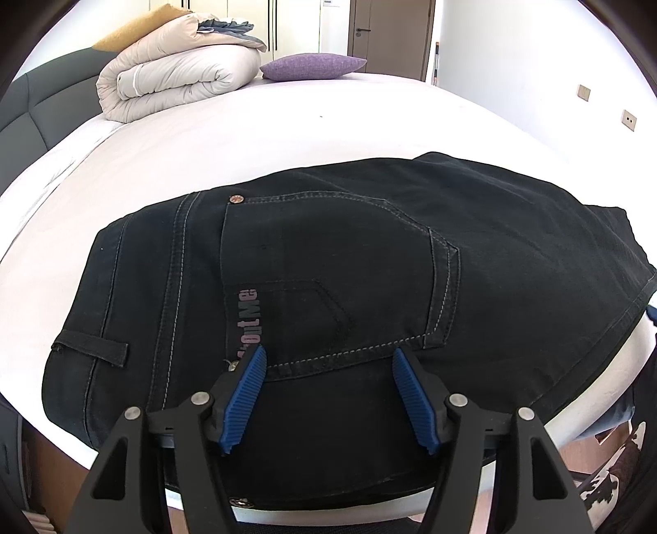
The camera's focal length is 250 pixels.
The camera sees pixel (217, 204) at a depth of 19 centimeters.
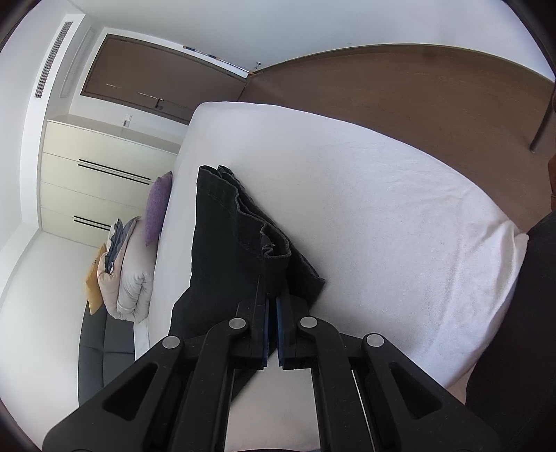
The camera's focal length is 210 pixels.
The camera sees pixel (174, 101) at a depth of 249 centimeters.
